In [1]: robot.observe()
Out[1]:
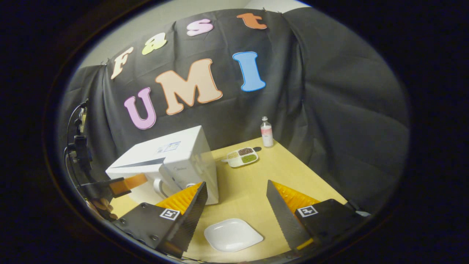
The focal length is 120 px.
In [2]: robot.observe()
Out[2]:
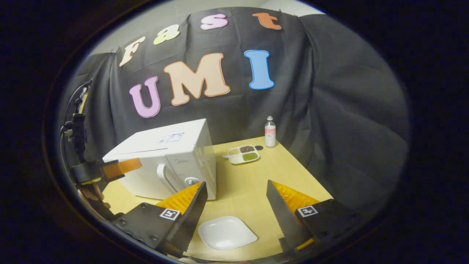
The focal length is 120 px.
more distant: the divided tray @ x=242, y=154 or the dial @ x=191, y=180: The divided tray
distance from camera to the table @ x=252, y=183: 16.5 inches
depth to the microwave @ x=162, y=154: 9.8 inches
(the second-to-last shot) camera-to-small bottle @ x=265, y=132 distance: 23.9 inches
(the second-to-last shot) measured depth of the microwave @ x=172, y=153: 11.2 inches
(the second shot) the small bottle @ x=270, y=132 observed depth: 23.7 inches
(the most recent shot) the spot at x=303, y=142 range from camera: 32.2 inches
